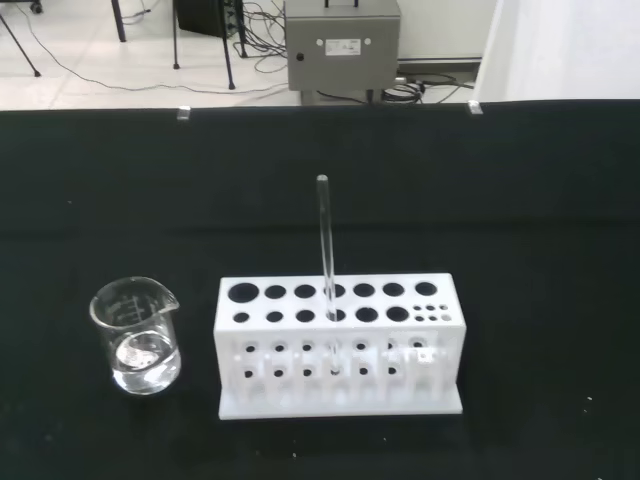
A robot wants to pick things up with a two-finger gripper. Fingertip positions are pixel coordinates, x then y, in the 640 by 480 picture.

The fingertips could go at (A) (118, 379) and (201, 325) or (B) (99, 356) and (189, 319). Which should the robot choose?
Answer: B

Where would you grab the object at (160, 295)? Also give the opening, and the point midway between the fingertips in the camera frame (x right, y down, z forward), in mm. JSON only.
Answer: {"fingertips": [[89, 337], [186, 308]], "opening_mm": 90, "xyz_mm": [-174, 77, 580]}

